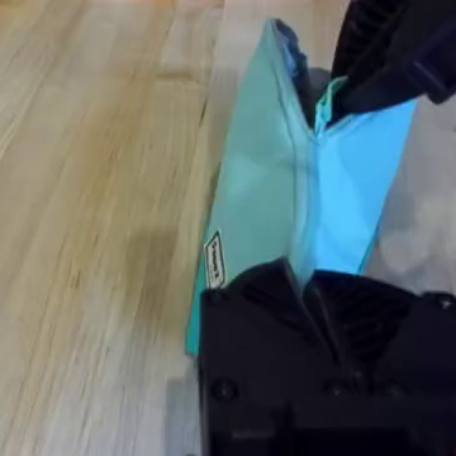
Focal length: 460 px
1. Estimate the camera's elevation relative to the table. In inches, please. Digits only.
10.2
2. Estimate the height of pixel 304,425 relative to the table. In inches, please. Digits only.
7.1
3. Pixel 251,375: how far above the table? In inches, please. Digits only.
6.5
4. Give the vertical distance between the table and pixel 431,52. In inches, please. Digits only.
5.7
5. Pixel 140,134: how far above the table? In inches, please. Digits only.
0.0
